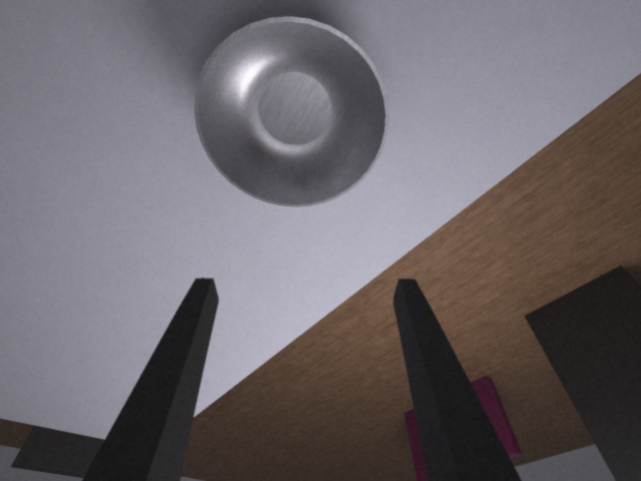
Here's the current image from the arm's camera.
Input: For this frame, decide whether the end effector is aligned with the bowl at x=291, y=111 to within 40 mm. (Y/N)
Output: Y
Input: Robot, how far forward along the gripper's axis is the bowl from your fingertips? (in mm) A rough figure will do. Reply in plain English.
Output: In the pointing direction, the distance still to close between the jaws and the bowl is 216 mm.
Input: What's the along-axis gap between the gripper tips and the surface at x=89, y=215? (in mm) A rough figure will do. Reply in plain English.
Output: Along where the gripper points, the separation between its tips and the surface at x=89, y=215 is 221 mm.
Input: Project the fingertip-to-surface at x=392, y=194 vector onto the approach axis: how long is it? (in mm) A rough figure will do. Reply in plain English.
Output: The remaining forward travel before the fingers are even with the surface at x=392, y=194 is 219 mm.
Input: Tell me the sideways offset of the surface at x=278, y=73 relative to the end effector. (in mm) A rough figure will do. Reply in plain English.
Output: The left/right displacement of the surface at x=278, y=73 relative to the tool tip is 24 mm to the left.
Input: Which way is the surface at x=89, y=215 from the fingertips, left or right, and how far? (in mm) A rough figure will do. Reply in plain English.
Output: The side-to-side move that centers the gripper on the surface at x=89, y=215 is 252 mm to the left.
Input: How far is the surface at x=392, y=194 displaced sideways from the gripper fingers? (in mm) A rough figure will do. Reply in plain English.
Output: Compared with the fingertips, the surface at x=392, y=194 sits off to the side by 90 mm to the right.
